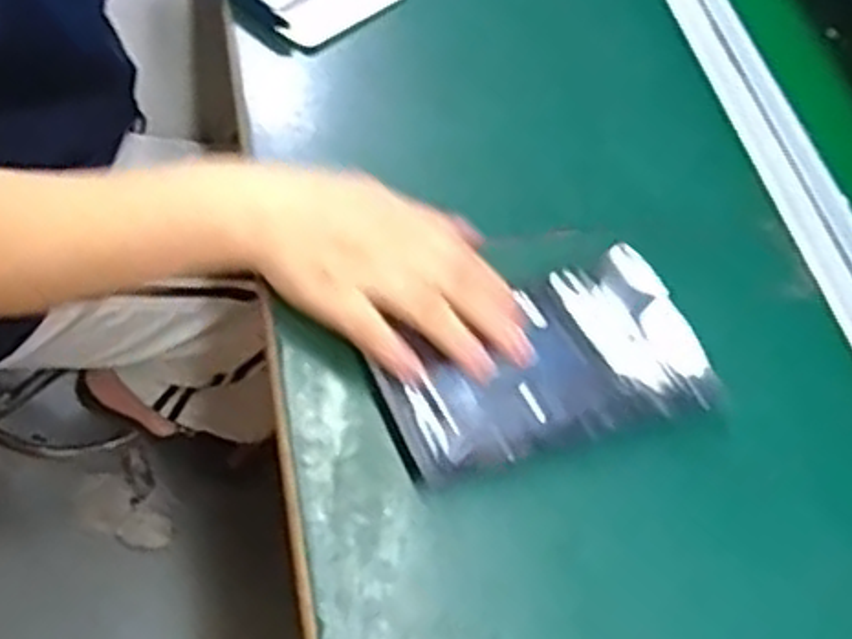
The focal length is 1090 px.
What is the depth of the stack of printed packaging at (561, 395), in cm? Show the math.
Edge pixels: (396, 439), (683, 315)
Actual span ~ 16.0 cm
Span in the image = sqrt((683 - 396)**2 + (439 - 315)**2) = 313 px
Depth = focal length * actual span / span in the image = 1090 * 16.0 / 313 = 55.7 cm
